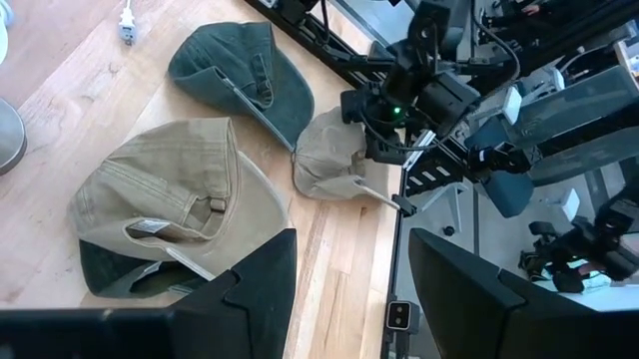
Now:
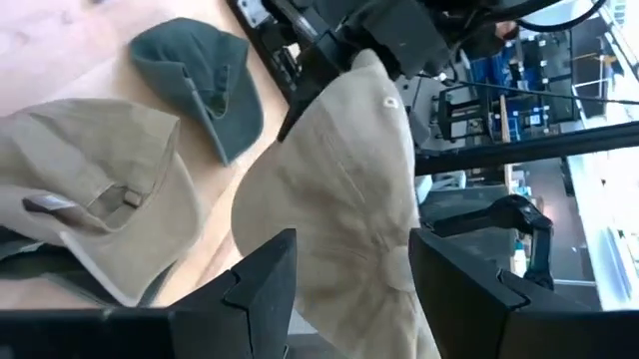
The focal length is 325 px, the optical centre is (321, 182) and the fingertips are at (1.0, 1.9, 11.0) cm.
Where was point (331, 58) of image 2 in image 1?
out of view
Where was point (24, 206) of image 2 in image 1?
[130, 235]
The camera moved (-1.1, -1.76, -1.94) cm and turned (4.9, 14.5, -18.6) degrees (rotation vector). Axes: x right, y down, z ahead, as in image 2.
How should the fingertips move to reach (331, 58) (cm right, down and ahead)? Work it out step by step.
In image 1: out of view, so can't triangulate
Estimated depth ≈ 24.6 cm
Right of the camera = (x - centre x) × depth / focal length = (331 - 321) × 24.6 / 325 = 0.8 cm
Down from the camera = (y - centre y) × depth / focal length = (58 - 182) × 24.6 / 325 = -9.4 cm
From the fingertips = (right, down, depth) - fingertips = (0.8, -9.4, 24.6) - (1.0, 1.9, 11.0) = (-0.2, -11.3, 13.6) cm
Would closing now pinch that exact spot? no
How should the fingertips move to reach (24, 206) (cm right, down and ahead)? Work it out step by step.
In image 1: (130, 235)
Lens distortion: small
With the camera's turn undone = (130, 235) rotated by (-4.9, -14.5, 18.6) degrees = (-20, 184)
Shift in x = -20 - 24 = -44 px
Pixels from centre = -20 - 321 = -341 px
Depth = (focal length × move right - pixels from centre × move ahead) / shift = (325 × (-1.1) - (-341) × (-1.94)) / (-44) = (-357.5 - 661.54) / (-44) = -1019.04 / (-44) = 23.2 cm
Right of the camera ≈ -21.6 cm
Down from the camera ≈ 1.7 cm
From the fingertips = (right, down, depth) - fingertips = (-21.6, 1.7, 23.2) - (1.0, 1.9, 11.0) = (-22.6, -0.2, 12.2) cm
Would closing now pinch that exact spot? no
